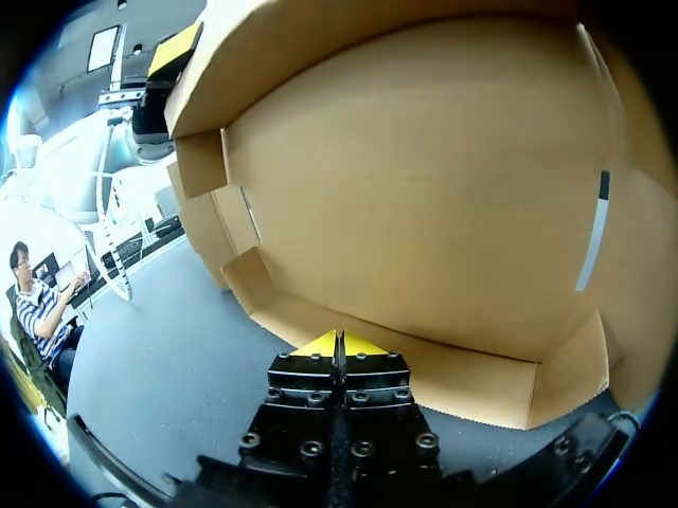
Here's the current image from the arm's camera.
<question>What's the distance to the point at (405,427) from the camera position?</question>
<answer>Close to 50 millimeters.</answer>
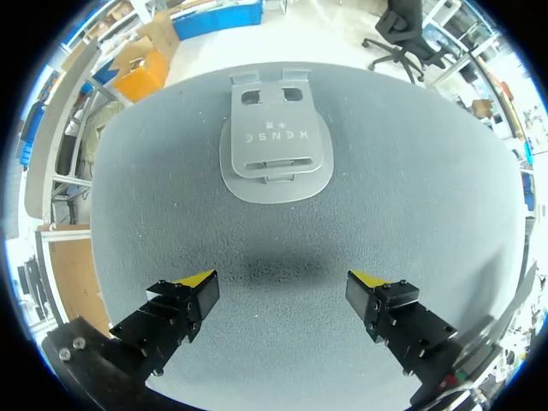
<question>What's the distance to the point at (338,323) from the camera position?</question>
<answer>Close to 127 millimeters.</answer>
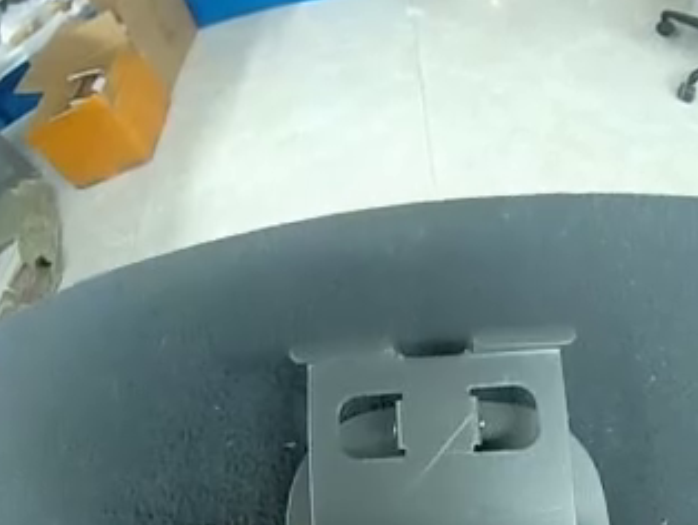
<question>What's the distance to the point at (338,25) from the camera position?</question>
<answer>Close to 1484 millimeters.</answer>
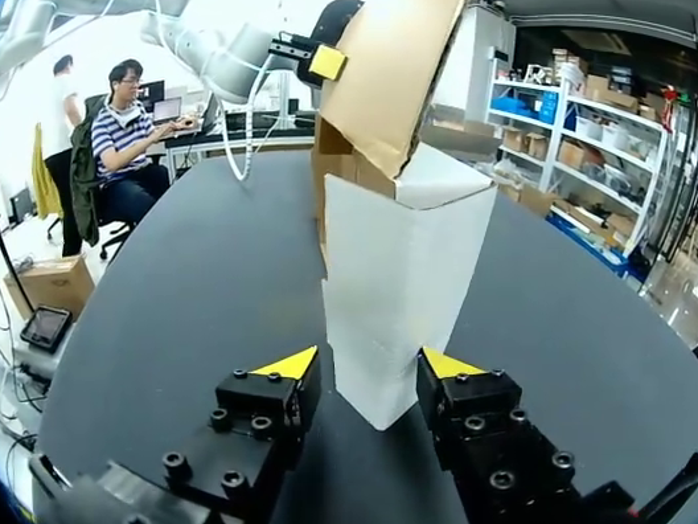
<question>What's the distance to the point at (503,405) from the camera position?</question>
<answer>Close to 67 millimeters.</answer>
